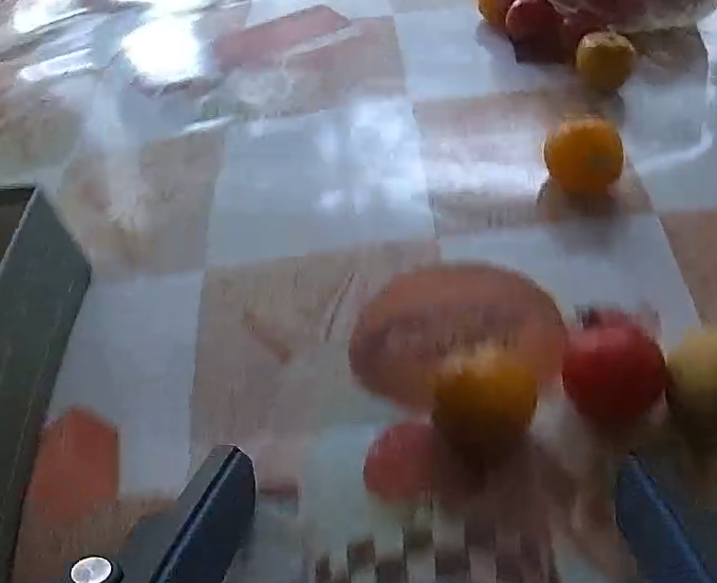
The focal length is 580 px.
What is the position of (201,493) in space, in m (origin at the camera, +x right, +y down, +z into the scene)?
(-0.029, 0.036, 0.099)

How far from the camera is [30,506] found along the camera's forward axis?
0.126 meters

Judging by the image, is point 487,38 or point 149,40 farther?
point 149,40

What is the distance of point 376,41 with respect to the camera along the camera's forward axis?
21.9cm

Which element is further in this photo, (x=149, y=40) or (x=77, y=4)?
(x=77, y=4)

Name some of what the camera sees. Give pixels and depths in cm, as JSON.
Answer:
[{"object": "round red fruit", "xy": [612, 367], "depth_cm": 11.0}, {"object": "small orange mandarin", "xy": [582, 155], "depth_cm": 14.6}, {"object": "small orange-yellow fruit", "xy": [485, 393], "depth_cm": 11.1}]

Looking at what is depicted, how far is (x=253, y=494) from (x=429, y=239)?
0.266 feet

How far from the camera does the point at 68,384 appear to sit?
14.6 centimetres

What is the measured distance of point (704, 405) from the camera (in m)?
0.104

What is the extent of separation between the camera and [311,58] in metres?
0.217

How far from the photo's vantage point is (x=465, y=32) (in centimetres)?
21.7

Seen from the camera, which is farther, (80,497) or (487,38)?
(487,38)

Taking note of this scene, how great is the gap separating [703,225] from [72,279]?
0.612 feet

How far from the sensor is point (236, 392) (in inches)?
5.46

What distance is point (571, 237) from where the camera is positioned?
6.00 inches

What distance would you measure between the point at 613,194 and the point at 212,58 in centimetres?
16.9

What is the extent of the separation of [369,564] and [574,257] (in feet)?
0.309

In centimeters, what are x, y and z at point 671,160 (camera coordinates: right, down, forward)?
(10.0, -4.3, 16.6)
